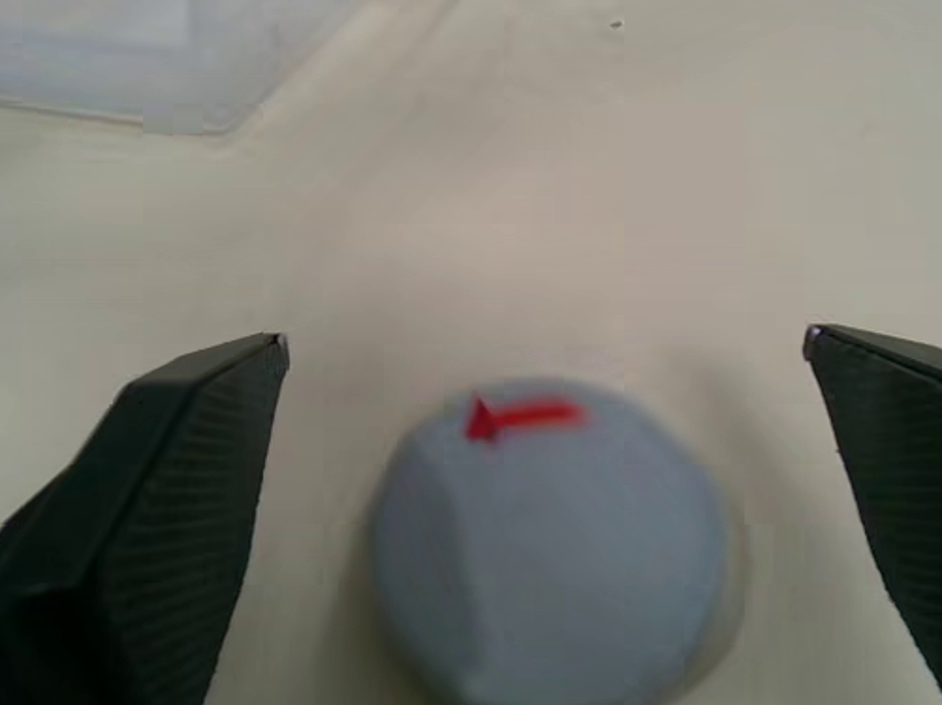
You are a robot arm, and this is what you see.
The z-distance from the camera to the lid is 3.9 in.
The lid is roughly 2.0 in across.
